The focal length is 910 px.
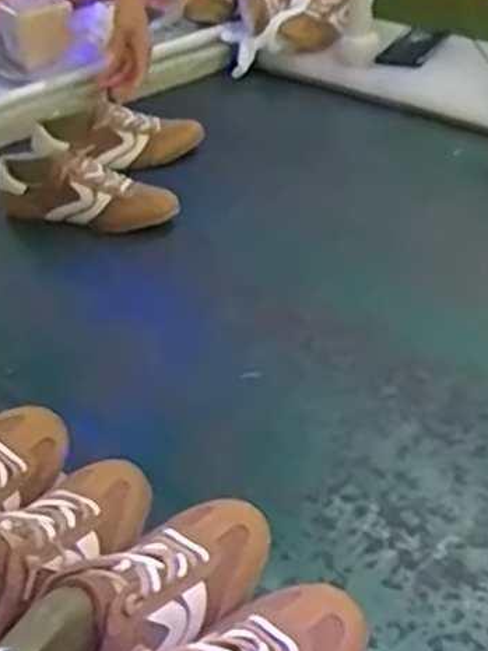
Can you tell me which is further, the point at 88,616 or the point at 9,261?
the point at 9,261

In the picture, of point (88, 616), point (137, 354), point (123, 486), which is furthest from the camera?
point (137, 354)

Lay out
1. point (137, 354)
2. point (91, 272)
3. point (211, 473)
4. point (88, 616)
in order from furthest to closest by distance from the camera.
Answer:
1. point (91, 272)
2. point (137, 354)
3. point (211, 473)
4. point (88, 616)

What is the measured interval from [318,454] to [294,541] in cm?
10.5

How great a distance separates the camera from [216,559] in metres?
0.579

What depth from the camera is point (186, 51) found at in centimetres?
162.1

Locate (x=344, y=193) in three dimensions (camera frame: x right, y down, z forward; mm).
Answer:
(143, -188, 1320)

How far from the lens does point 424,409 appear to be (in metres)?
0.856

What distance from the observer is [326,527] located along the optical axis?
2.391 ft

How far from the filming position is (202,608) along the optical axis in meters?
0.559

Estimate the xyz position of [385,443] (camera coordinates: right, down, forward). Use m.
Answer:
(0.125, 0.105, 0.818)

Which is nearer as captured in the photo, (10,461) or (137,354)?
(10,461)

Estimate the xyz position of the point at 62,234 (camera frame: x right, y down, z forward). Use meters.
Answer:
(-0.239, -0.120, 1.179)

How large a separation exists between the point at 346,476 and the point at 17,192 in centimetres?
66.6

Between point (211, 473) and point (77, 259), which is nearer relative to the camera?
point (211, 473)

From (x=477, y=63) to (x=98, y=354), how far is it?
801mm

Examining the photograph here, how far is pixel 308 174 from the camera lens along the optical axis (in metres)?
1.382

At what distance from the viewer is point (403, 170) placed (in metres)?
1.317

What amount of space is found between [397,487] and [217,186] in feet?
2.164

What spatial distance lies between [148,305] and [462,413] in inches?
13.58

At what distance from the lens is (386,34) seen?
1.591 meters

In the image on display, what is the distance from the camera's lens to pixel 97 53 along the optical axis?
4.819 ft

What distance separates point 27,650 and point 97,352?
0.465 meters
